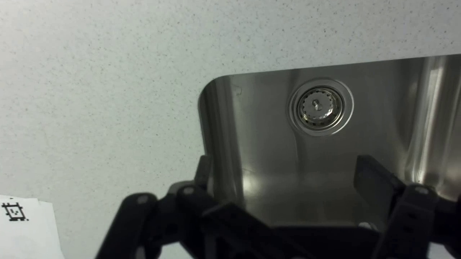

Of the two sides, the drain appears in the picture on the right.
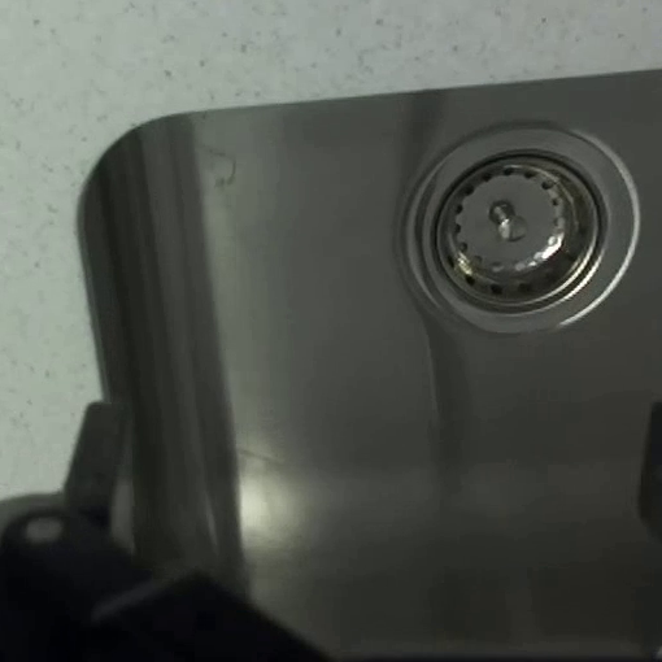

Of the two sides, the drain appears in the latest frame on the right.
